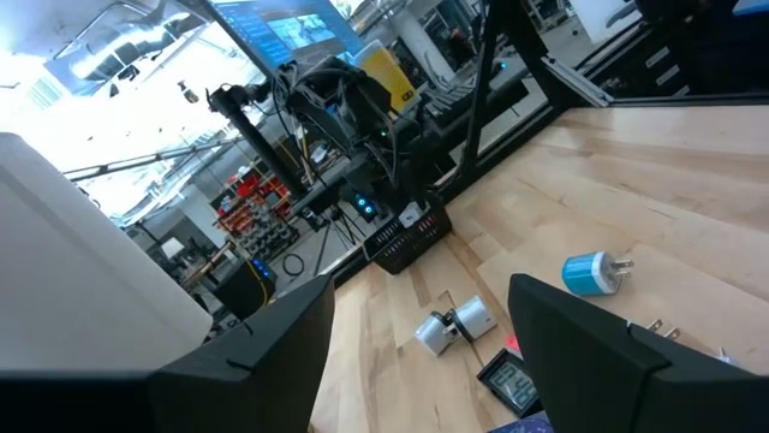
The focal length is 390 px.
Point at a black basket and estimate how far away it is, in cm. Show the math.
Pixel: (397, 245)
Edges: (376, 261), (442, 206)
Apparent size = √((442 − 376)² + (261 − 206)²) = 86 px
True size ≈ 13.7 cm
Depth = focal length × true size / apparent size = 390 × 13.7 / 86 = 62.1 cm
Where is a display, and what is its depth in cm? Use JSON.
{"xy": [284, 30], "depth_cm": 109.4}
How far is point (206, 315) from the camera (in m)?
0.40
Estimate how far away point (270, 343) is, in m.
0.07
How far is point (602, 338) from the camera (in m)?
0.07
